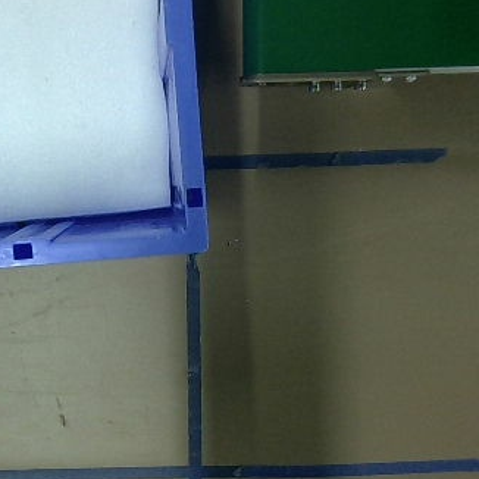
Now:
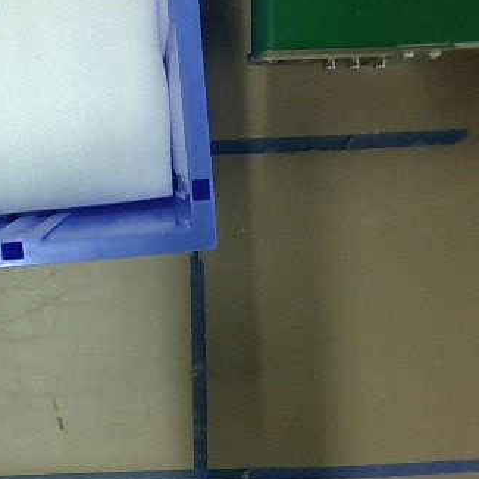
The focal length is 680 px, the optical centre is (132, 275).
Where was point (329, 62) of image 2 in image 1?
[314, 85]
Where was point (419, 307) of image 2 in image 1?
[401, 314]
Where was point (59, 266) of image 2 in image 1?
[64, 272]
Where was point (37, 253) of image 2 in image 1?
[45, 253]
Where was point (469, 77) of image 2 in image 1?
[446, 100]
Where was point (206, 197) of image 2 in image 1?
[199, 204]
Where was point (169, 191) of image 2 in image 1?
[167, 202]
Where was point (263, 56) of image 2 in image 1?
[253, 79]
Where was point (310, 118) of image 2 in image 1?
[299, 136]
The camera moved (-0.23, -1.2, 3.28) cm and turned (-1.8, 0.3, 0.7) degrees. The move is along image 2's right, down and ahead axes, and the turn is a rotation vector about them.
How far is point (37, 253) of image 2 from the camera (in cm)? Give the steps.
In image 1: (45, 253)
Lens distortion: small
Without the rotation = (45, 253) rotated by (1.8, -0.3, -0.7) degrees = (41, 233)
Shift in y = 233 − 253 = -20 px
Pixels from centre = 233 − 275 = -42 px
Depth = (focal length × move down − pixels from centre × move ahead) ÷ shift = (680 × (-1.2) − (-42) × 3.28) ÷ (-20) = (-816 − (-137.76)) ÷ (-20) = -678.24 ÷ (-20) = 33.9 cm
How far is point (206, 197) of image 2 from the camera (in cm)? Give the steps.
In image 1: (199, 204)
Lens distortion: small
Without the rotation = (199, 204) rotated by (1.8, -0.3, -0.7) degrees = (195, 182)
Shift in y = 182 − 197 = -15 px
Pixels from centre = 182 − 275 = -93 px
Depth = (focal length × move down − pixels from centre × move ahead) ÷ shift = (680 × (-1.2) − (-93) × 3.28) ÷ (-15) = (-816 − (-305.04)) ÷ (-15) = -510.96 ÷ (-15) = 34.1 cm
